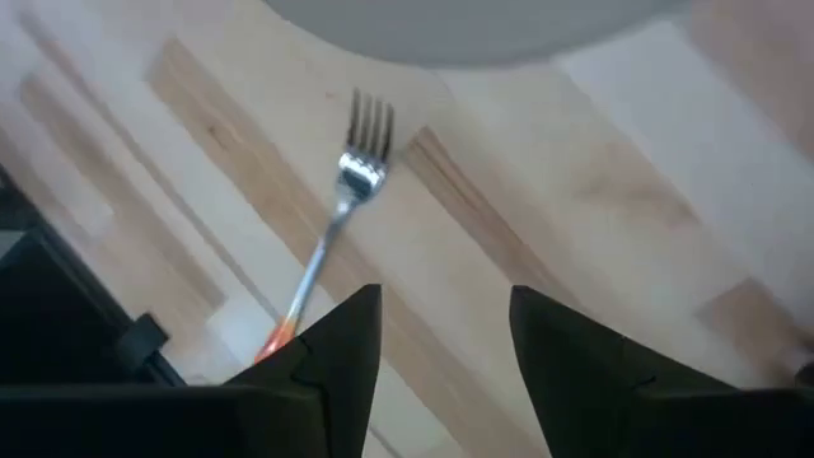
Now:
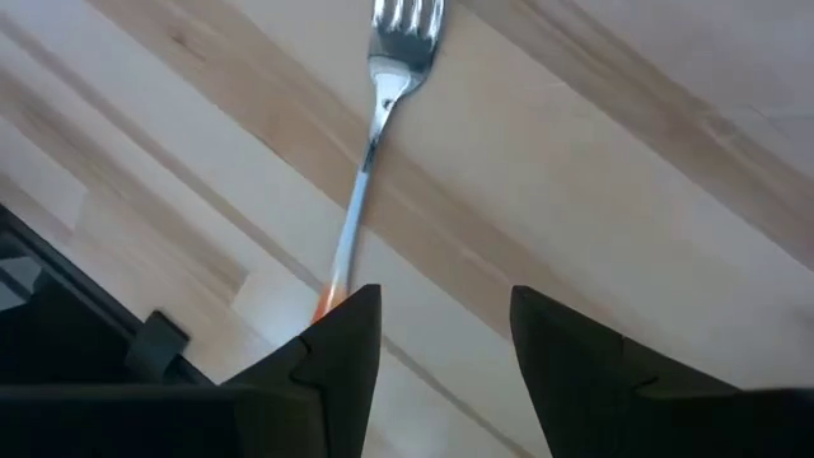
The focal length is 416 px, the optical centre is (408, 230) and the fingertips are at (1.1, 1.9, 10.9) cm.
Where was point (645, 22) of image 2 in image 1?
[498, 194]
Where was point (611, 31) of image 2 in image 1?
[480, 193]
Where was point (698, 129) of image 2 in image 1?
[524, 263]
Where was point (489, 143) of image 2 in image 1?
[402, 244]
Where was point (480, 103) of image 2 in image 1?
[400, 220]
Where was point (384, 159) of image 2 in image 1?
[337, 242]
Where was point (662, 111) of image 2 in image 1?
[505, 246]
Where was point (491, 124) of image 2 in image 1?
[405, 233]
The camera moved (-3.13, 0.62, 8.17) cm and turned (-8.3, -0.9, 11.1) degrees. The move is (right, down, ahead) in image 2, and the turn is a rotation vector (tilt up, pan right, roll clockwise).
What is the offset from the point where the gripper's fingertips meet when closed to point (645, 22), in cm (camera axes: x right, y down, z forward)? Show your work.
In image 1: (498, 194)
Lens distortion: small
With the camera's turn undone = (498, 194) rotated by (8.3, 0.9, -11.1) degrees = (492, 114)
Shift in x = 492 − 645 = -153 px
Pixels from centre = 492 − 408 = 84 px
Depth = (focal length × move right − pixels from centre × move ahead) ÷ shift = (416 × (-3.13) − 84 × 8.17) ÷ (-153) = (-1302.08 − 686.28) ÷ (-153) = -1988.36 ÷ (-153) = 13.0 cm
Right of the camera = (x − centre x) × depth ÷ focal length = (645 − 408) × 13.0 ÷ 416 = 7.4 cm
Down from the camera = (y − centre y) × depth ÷ focal length = (22 − 230) × 13.0 ÷ 416 = -6.5 cm
From the fingertips = (right, down, depth) − fingertips = (7.4, -6.5, 13.0) − (1.1, 1.9, 10.9) = (6.3, -8.4, 2.1) cm
Between the fingers? no
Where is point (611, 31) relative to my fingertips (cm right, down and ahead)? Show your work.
In image 1: (480, 193)
Lens distortion: small
With the camera's turn undone = (480, 193) rotated by (8.3, 0.9, -11.1) degrees = (474, 117)
Shift in x = 474 − 611 = -137 px
Pixels from centre = 474 − 408 = 66 px
Depth = (focal length × move right − pixels from centre × move ahead) ÷ shift = (416 × (-3.13) − 66 × 8.17) ÷ (-137) = (-1302.08 − 539.22) ÷ (-137) = -1841.3 ÷ (-137) = 13.4 cm
Right of the camera = (x − centre x) × depth ÷ focal length = (611 − 408) × 13.4 ÷ 416 = 6.5 cm
Down from the camera = (y − centre y) × depth ÷ focal length = (31 − 230) × 13.4 ÷ 416 = -6.4 cm
From the fingertips = (right, down, depth) − fingertips = (6.5, -6.4, 13.4) − (1.1, 1.9, 10.9) = (5.4, -8.3, 2.5) cm
Between the fingers? no
